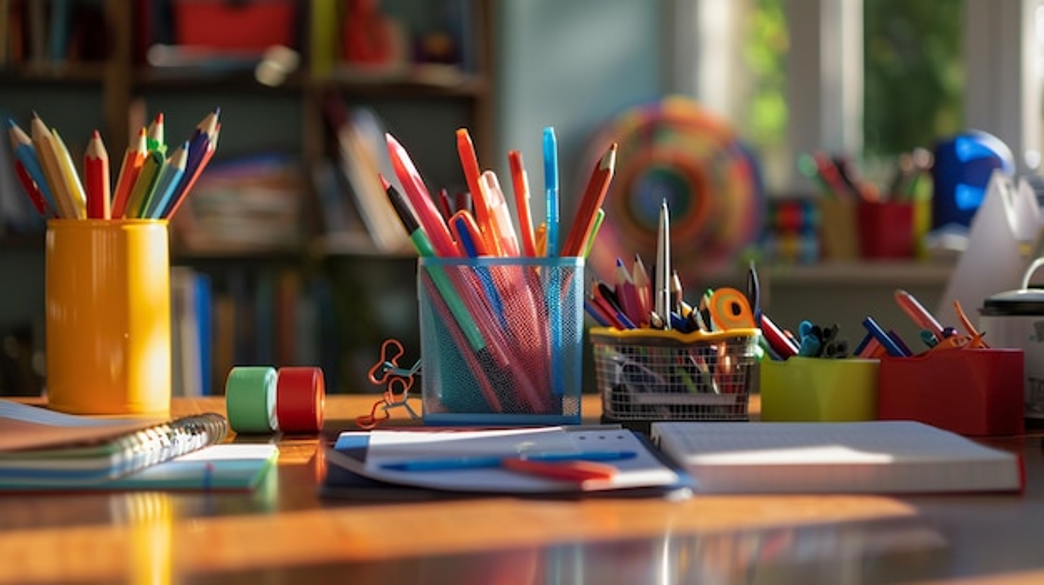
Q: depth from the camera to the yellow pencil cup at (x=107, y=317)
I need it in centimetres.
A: 132
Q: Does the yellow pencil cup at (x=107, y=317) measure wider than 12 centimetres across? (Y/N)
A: N
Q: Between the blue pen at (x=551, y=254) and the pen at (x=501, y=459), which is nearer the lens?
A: pen
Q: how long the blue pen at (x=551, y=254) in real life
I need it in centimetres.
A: 16
